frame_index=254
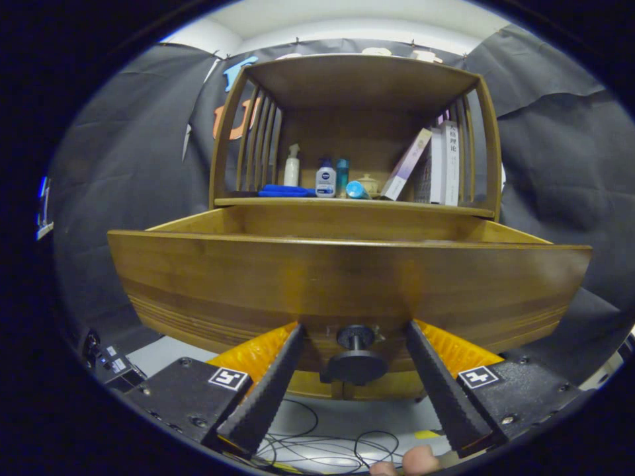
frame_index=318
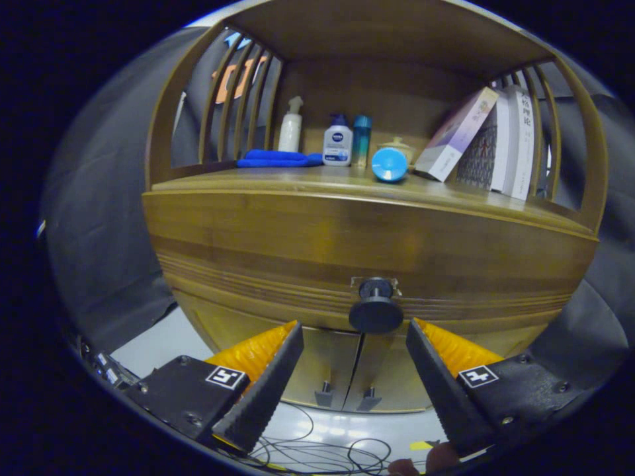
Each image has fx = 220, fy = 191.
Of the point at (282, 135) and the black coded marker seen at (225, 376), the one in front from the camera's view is the black coded marker seen at (225, 376).
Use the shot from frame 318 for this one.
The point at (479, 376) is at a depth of 2in.
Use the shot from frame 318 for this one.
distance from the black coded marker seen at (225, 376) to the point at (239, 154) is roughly 17in
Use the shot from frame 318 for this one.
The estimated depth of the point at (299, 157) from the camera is 16in.
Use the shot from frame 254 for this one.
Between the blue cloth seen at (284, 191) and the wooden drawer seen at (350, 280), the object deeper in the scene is the blue cloth.
